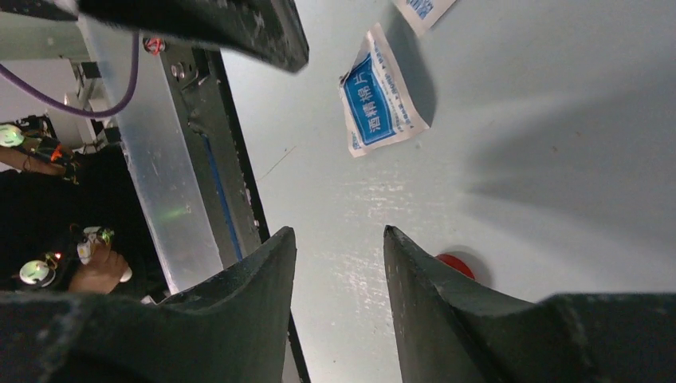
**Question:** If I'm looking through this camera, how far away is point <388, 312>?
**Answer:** 0.21 m

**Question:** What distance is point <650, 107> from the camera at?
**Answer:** 0.09 m

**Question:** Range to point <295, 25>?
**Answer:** 0.12 m

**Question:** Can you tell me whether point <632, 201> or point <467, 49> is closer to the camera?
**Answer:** point <632, 201>

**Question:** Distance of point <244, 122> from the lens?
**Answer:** 0.27 m

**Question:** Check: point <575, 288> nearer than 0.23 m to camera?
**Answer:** yes

